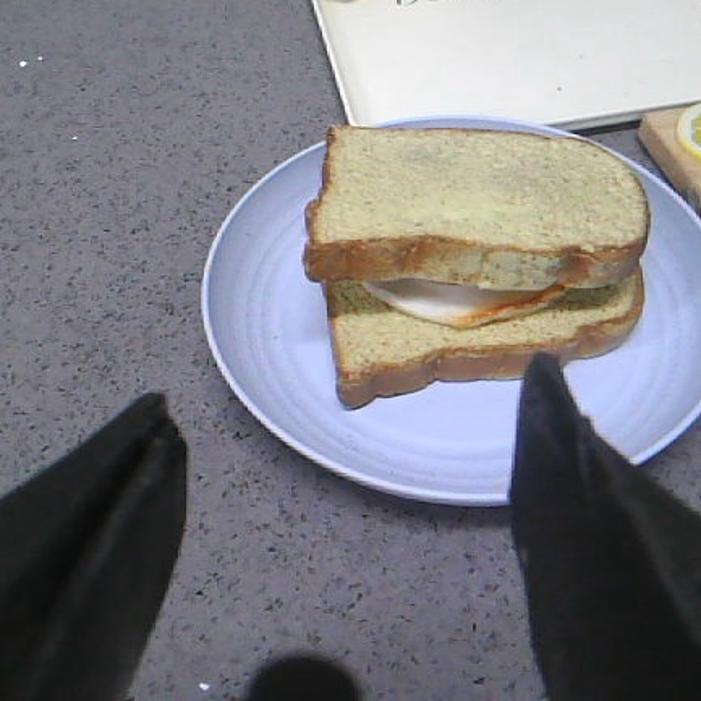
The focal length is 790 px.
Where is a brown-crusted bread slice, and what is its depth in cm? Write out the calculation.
Position in the image: (486, 208)
Opposite edges: (313, 201), (648, 214)
Size in pixels = √((648 − 313)² + (214 − 201)²) = 335 px
Real size ≈ 13.8 cm
Depth = focal length × real size ÷ size in pixels = 790 × 13.8 ÷ 335 = 32.5 cm
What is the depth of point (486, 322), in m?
0.329
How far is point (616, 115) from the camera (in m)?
0.450
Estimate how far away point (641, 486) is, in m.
0.089
